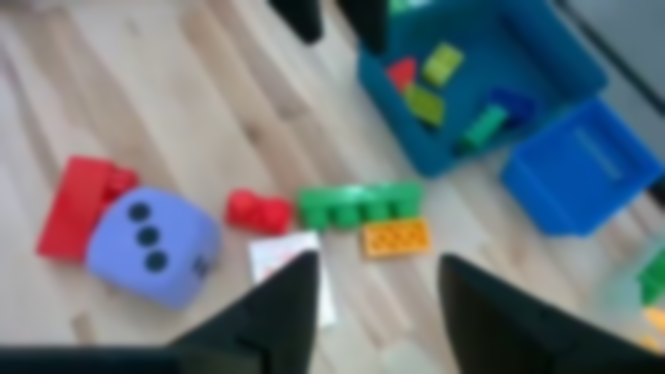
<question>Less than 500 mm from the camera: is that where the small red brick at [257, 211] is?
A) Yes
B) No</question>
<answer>A</answer>
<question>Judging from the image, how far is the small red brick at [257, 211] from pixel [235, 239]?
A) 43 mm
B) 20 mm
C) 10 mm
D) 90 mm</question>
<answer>A</answer>
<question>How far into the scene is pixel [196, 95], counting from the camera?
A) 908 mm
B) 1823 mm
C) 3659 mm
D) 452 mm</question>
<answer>D</answer>
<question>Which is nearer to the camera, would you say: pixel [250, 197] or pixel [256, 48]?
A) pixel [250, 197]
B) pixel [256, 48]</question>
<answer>A</answer>
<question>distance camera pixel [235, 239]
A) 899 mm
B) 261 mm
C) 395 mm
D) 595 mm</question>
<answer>C</answer>
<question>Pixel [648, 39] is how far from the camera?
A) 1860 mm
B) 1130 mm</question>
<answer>A</answer>
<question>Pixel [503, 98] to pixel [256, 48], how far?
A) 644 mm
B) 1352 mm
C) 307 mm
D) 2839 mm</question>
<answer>C</answer>
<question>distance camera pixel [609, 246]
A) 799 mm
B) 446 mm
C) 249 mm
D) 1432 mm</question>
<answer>B</answer>
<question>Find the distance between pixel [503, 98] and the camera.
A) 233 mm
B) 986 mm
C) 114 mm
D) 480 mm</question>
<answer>D</answer>
